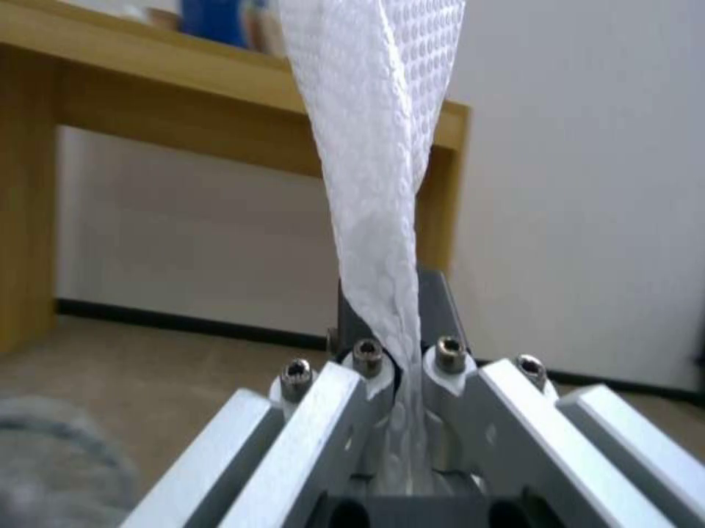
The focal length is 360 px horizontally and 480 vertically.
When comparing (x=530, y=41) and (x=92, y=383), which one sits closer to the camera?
(x=92, y=383)

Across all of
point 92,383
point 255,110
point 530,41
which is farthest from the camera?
point 530,41

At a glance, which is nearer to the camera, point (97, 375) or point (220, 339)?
point (97, 375)

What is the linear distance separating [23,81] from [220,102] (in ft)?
1.768

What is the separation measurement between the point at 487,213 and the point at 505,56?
1.697 feet

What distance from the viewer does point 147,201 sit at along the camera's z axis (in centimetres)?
145.7

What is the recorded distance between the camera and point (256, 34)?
48.16 inches

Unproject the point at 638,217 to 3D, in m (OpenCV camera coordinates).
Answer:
(1.389, -0.179, 1.738)

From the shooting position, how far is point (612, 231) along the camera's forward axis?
5.684 feet

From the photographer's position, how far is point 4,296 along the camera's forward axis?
104.4 cm

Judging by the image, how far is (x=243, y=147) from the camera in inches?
53.24

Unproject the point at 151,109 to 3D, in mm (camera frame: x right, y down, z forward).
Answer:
(-722, -420, 1268)

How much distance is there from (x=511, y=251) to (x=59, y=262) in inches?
76.92

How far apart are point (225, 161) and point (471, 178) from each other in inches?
42.27

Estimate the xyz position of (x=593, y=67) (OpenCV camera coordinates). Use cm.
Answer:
(107.6, -66.9, 159.7)

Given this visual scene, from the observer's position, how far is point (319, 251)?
1.592 meters

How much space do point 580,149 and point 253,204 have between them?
1505 mm

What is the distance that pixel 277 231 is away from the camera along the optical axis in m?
1.559

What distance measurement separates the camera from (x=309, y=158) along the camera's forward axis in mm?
1394

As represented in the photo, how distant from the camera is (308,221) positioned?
5.161ft

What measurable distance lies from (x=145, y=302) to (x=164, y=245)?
20.3 centimetres

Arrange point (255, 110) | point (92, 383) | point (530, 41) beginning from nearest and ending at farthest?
point (92, 383)
point (255, 110)
point (530, 41)
